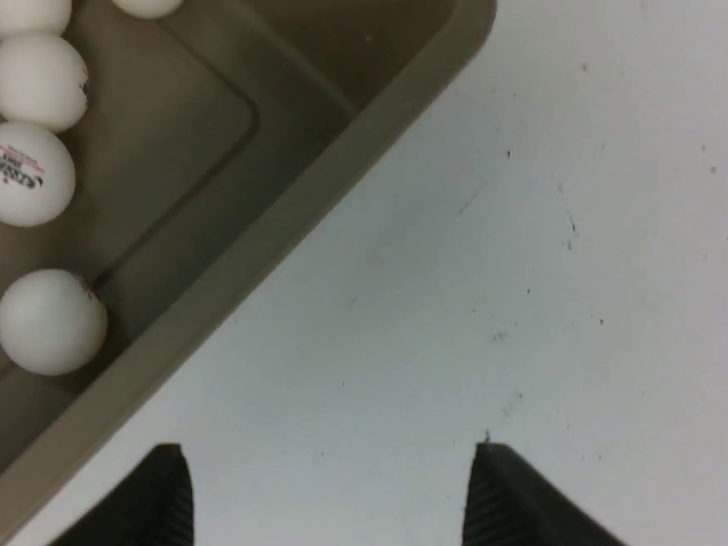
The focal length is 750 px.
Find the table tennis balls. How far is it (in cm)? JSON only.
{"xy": [51, 321], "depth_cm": 27.4}
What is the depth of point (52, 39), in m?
0.305
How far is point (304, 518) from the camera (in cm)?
30.4
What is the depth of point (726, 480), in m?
0.327
